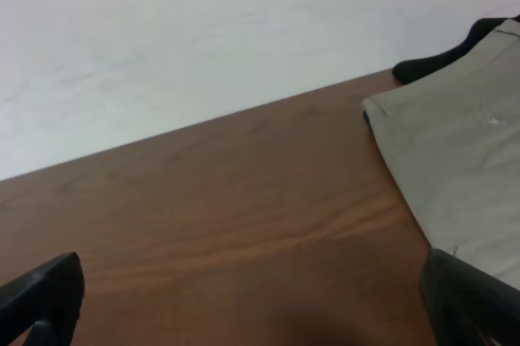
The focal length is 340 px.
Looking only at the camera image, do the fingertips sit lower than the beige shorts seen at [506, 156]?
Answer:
Yes.
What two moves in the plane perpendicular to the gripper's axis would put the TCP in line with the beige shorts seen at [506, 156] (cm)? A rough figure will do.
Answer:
Right: 21cm, then down: 5cm.
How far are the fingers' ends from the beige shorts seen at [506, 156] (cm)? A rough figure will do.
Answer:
29cm.
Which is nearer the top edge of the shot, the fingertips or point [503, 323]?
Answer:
The fingertips.
